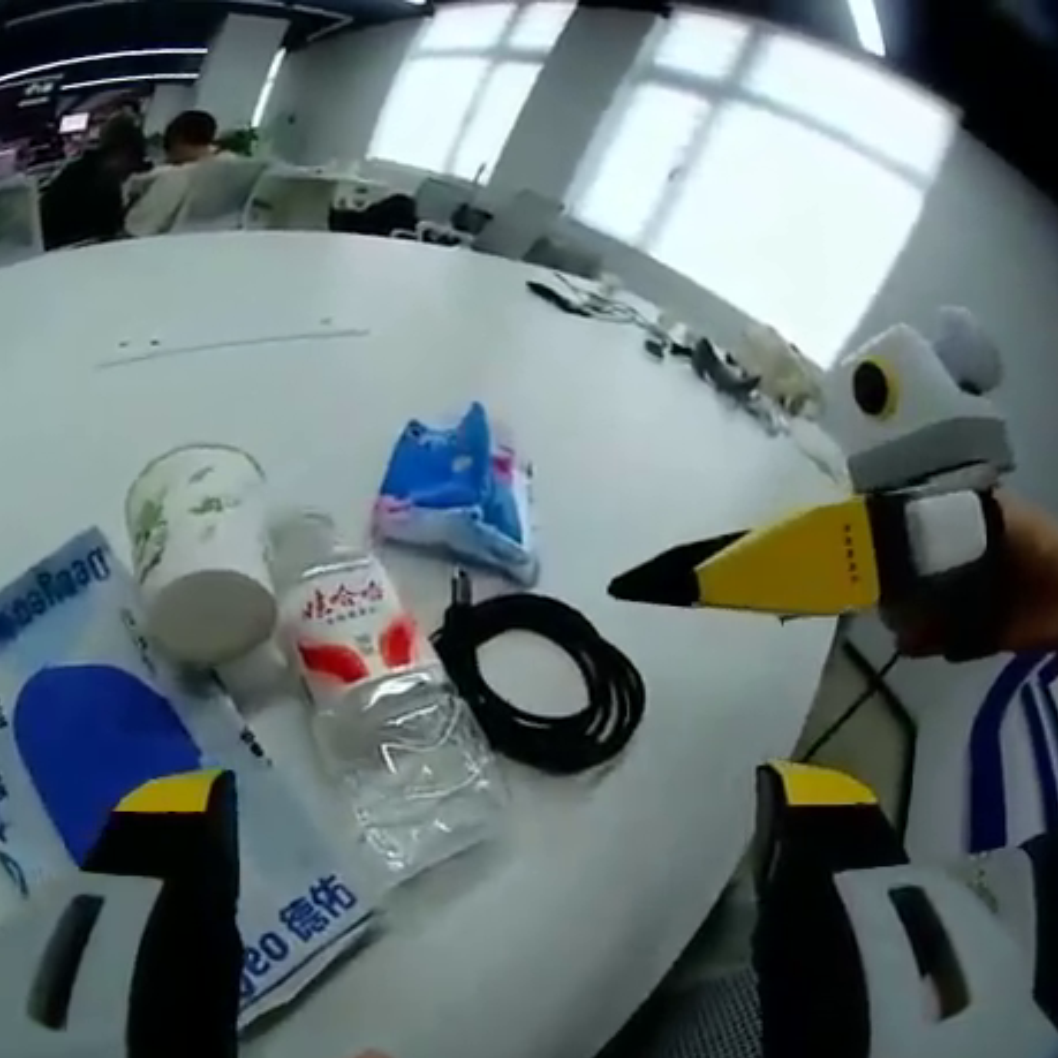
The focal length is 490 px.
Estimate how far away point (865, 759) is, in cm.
133.2
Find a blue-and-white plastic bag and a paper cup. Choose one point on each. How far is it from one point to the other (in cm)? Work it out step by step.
Blue-and-white plastic bag: pixel (457, 485), depth ≈ 31.7 cm
Paper cup: pixel (194, 505), depth ≈ 16.7 cm
Difference in the image plane ≈ 10.1 cm
Depth difference = 31.7 − 16.7 = 15.0 cm
Distance = √(difference in the image plane² + depth difference²) = √(10.1² + 15.0²) = 18.1 cm
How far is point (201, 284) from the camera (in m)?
0.479
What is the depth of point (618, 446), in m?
0.510
